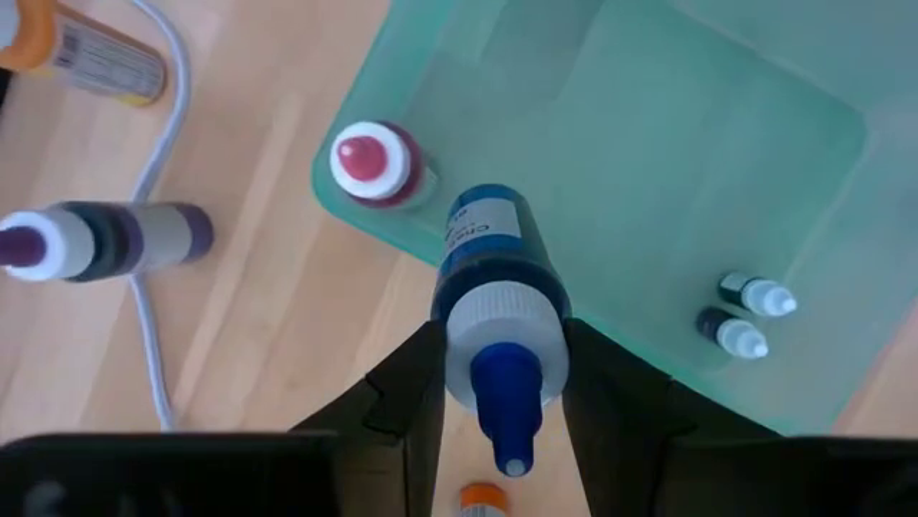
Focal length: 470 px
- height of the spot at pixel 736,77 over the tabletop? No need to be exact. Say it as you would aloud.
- Zero centimetres
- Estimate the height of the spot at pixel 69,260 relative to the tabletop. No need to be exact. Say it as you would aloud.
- Nine centimetres
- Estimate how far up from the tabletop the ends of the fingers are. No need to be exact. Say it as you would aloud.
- Sixteen centimetres
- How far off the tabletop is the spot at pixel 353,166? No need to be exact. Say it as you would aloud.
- Ten centimetres
